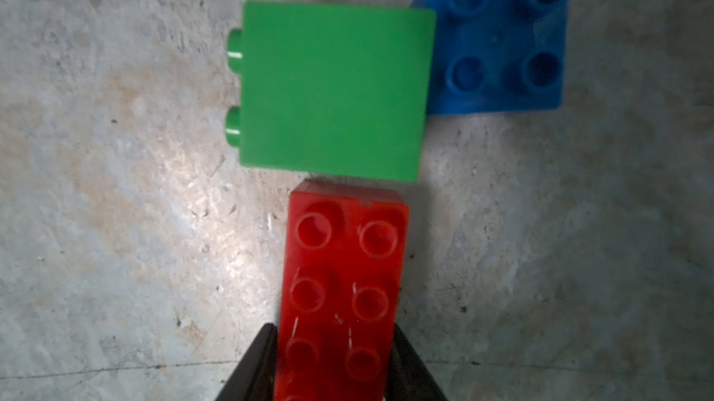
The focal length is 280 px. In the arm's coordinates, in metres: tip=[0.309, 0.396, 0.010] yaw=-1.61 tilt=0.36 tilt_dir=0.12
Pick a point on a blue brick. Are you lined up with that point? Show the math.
Blue brick: at (495, 42)
Where the gripper would land: (325, 339)
Gap right in the image ≈ 0.041 m
Gap up in the image ≈ 0.084 m
Image right, in the arm's axes = (cos(yaw), sin(yaw)) = (cos(-1.61), sin(-1.61)) = (-0.039, -0.999)
Image up, in the arm's axes = (-sin(yaw), cos(yaw)) = (0.999, -0.039)
Move = gap right × image right + gap up × image up = 0.041 × (-0.039, -0.999) + 0.084 × (0.999, -0.039) = (0.082, -0.044) m
New position = tip + move = (0.309, 0.396) + (0.082, -0.044) = (0.391, 0.352) m
Length of the move = √(0.082² + (-0.044)²) = 0.093 m
Lined up (within 0.02 m)? 0.093 ≥ 0.02, so no
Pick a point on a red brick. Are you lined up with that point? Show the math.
Red brick: at (342, 278)
Where the gripper would land: (325, 339)
Gap right in the image ≈ 0.006 m
Gap up in the image ≈ 0.028 m
Image right, in the arm's axes = (cos(yaw), sin(yaw)) = (cos(-1.61), sin(-1.61)) = (-0.039, -0.999)
Image up, in the arm's axes = (-sin(yaw), cos(yaw)) = (0.999, -0.039)
Move = gap right × image right + gap up × image up = 0.006 × (-0.039, -0.999) + 0.028 × (0.999, -0.039) = (0.028, -0.007) m
New position = tip + move = (0.309, 0.396) + (0.028, -0.007) = (0.337, 0.389) m
Length of the move = √(0.028² + (-0.007)²) = 0.029 m
Lined up (within 0.02 m)? 0.029 ≥ 0.02, so no
